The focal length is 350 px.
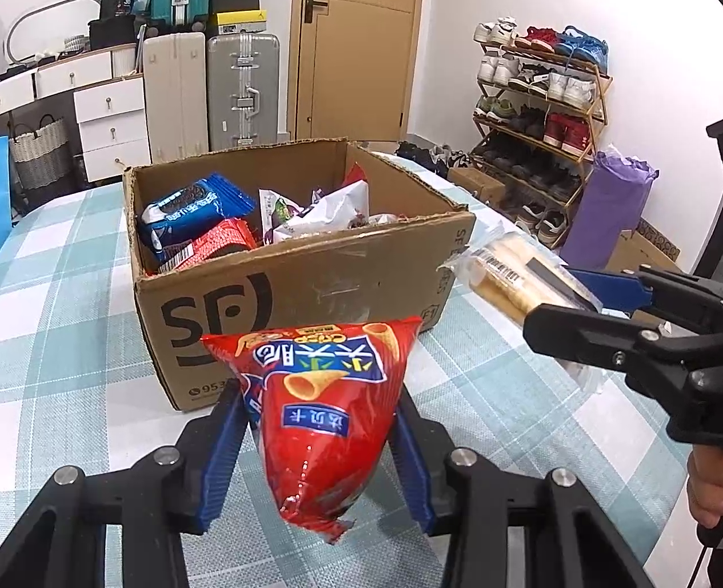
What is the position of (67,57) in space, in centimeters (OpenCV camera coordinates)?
(-175.8, -151.9, 121.6)

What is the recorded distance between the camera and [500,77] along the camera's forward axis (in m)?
1.85

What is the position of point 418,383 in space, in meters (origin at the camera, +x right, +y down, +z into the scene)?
(0.051, 0.078, 0.300)

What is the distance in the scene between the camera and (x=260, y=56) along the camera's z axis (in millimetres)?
1735

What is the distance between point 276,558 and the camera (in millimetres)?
180

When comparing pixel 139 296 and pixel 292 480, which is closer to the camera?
pixel 292 480

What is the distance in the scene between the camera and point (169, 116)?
169.5 cm

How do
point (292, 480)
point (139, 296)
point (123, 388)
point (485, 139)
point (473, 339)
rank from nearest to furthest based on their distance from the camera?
1. point (292, 480)
2. point (139, 296)
3. point (123, 388)
4. point (473, 339)
5. point (485, 139)

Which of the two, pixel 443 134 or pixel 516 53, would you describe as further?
pixel 443 134

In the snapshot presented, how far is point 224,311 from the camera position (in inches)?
8.19

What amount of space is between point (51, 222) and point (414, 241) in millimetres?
642

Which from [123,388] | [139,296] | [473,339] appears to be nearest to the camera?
[139,296]

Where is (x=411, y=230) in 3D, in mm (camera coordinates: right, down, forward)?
(38, -47, 257)

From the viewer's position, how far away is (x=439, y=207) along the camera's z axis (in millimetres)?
317

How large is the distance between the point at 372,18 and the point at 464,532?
3199 millimetres

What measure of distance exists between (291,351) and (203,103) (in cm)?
222.7

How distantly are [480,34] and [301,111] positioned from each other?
1.53 meters

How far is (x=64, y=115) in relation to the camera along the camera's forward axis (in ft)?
4.95

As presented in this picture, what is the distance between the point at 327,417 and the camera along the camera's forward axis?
0.09 metres

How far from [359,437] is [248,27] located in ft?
8.00

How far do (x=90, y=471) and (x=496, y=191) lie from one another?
238.1 centimetres

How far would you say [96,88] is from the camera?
135.3 centimetres

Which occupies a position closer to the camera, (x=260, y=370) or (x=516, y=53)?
(x=260, y=370)
